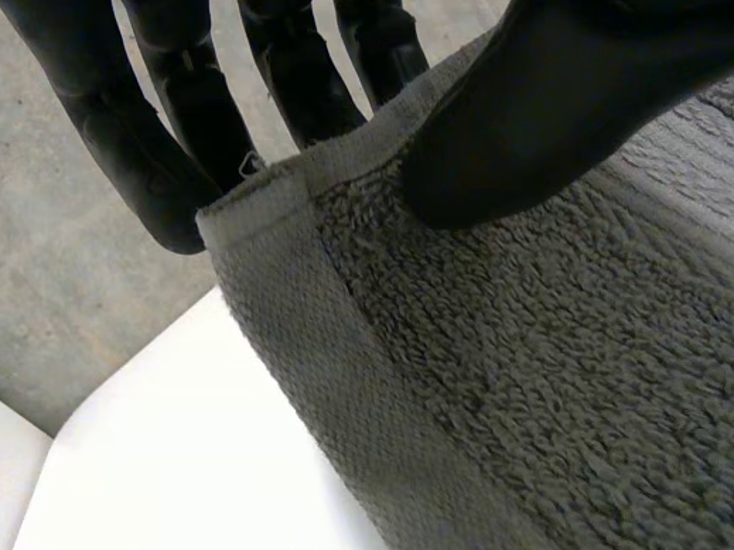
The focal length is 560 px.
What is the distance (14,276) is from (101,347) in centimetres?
9.6

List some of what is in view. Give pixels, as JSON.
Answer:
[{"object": "towel", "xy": [525, 379]}]

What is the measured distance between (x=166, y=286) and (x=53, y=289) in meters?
0.096

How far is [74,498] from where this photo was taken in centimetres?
36.3

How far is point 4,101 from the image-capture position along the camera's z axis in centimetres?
41.8

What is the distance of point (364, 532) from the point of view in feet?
0.618

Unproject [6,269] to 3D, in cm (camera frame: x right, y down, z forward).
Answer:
(-30.8, -0.5, 45.8)

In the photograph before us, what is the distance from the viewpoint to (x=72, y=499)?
1.190 ft

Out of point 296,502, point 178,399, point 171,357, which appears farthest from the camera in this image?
point 171,357

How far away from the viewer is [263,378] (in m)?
0.314

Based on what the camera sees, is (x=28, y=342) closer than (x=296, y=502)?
No

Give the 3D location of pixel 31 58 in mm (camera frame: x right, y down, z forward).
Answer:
(-263, -170, 415)

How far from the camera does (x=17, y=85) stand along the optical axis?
16.42 inches

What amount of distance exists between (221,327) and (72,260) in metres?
0.163

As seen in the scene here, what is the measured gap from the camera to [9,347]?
47.9 centimetres

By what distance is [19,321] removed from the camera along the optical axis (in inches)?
18.69

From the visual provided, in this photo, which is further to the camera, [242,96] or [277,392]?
[242,96]

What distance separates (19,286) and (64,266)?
0.135ft
